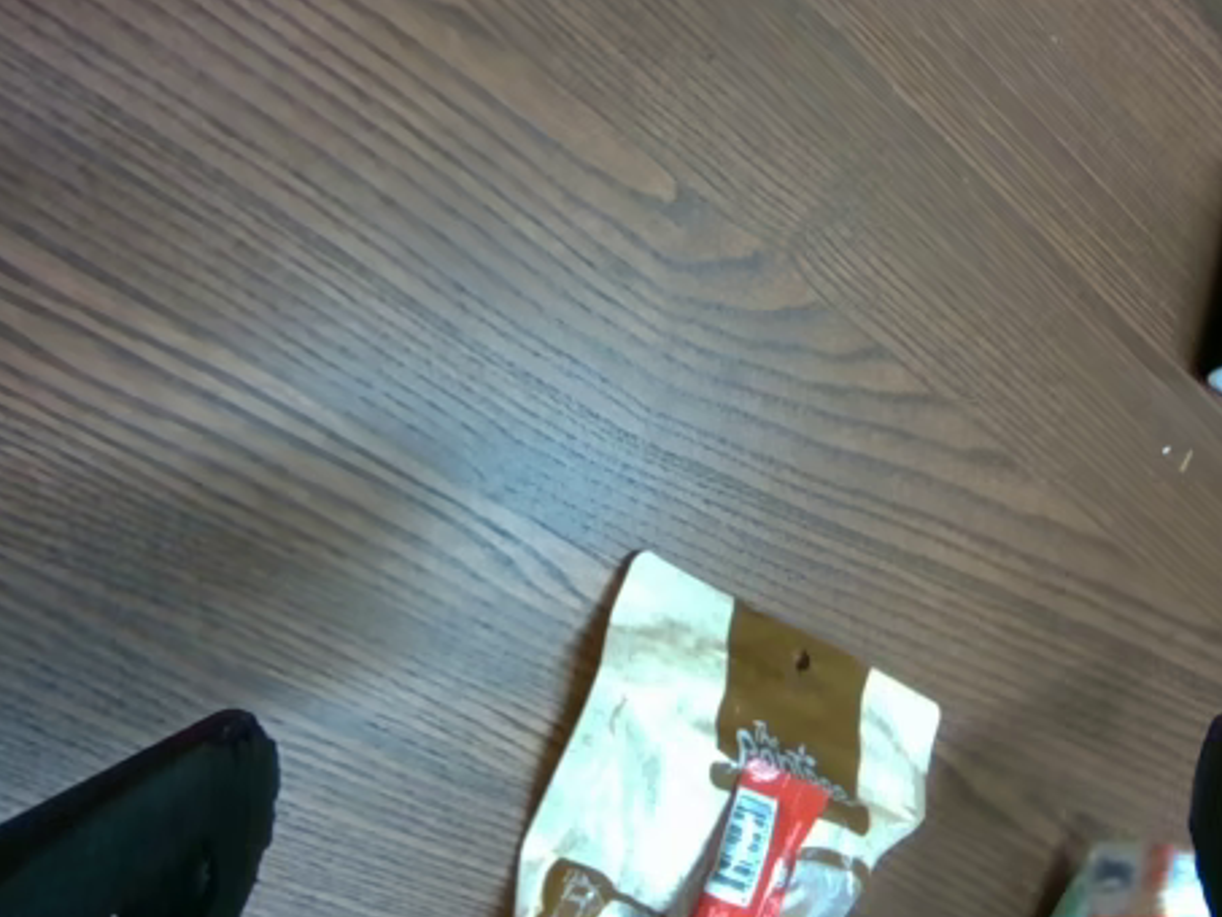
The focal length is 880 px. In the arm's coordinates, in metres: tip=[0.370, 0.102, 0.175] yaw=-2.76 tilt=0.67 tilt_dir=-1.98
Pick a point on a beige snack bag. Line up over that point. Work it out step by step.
Beige snack bag: at (724, 691)
Where the gripper would land: (412, 560)
Gap right in the picture ≈ 0.094 m
Gap up in the picture ≈ -0.045 m
Picture right, in the arm's axes = (cos(yaw), sin(yaw)) = (cos(-2.76), sin(-2.76)) = (-0.928, -0.372)
Picture up, in the arm's axes = (-sin(yaw), cos(yaw)) = (0.372, -0.928)
Move = gap right × picture right + gap up × picture up = 0.094 × (-0.928, -0.372) + (-0.045) × (0.372, -0.928) = (-0.104, 0.007) m
Goal = tip + move = (0.370, 0.102) + (-0.104, 0.007) = (0.266, 0.109) m
Length of the move = √((-0.104)² + 0.007²) = 0.104 m
Lined up to begin with (within 0.02 m)? 0.104 ≥ 0.02, so no
